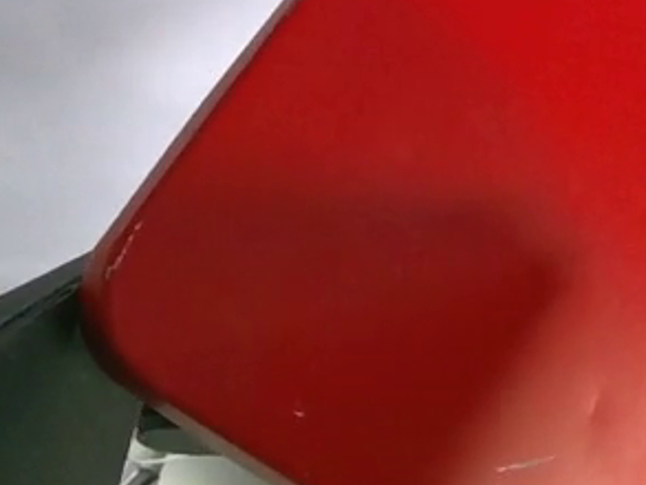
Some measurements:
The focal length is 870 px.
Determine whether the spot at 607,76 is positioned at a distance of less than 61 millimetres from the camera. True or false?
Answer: False
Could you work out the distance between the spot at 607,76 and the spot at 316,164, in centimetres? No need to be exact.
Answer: 6 centimetres
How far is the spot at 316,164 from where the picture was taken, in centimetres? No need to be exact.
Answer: 13 centimetres
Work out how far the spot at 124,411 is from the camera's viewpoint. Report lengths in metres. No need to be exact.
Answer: 0.14 metres
